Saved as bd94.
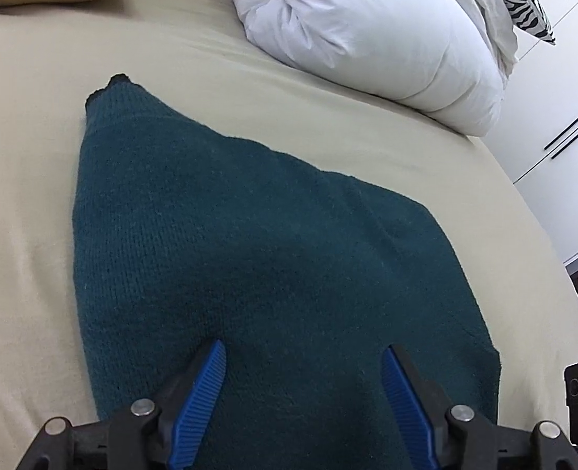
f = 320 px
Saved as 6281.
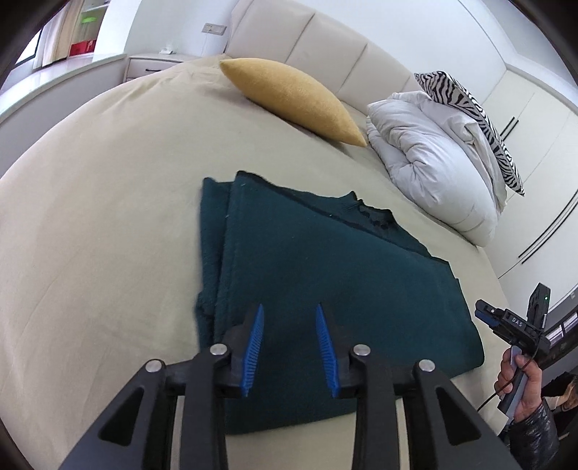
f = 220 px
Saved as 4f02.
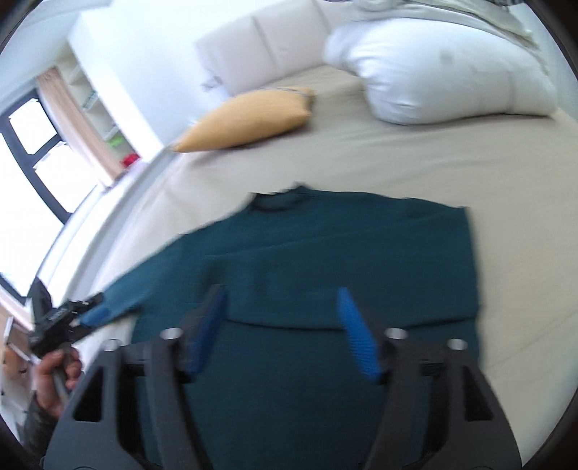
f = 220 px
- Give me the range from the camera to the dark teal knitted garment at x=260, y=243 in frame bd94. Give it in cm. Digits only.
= 13.7
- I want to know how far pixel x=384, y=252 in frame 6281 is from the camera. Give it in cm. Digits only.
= 29.3
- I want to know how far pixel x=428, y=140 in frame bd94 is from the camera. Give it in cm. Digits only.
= 45.8
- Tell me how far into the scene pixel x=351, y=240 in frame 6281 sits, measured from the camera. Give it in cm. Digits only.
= 27.1
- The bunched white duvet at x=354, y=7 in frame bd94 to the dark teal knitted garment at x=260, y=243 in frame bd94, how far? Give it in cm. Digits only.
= 31.3
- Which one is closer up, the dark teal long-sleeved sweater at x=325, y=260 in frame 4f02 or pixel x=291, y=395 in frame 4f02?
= pixel x=291, y=395 in frame 4f02
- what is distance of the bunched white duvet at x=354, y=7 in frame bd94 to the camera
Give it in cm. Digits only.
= 28.7
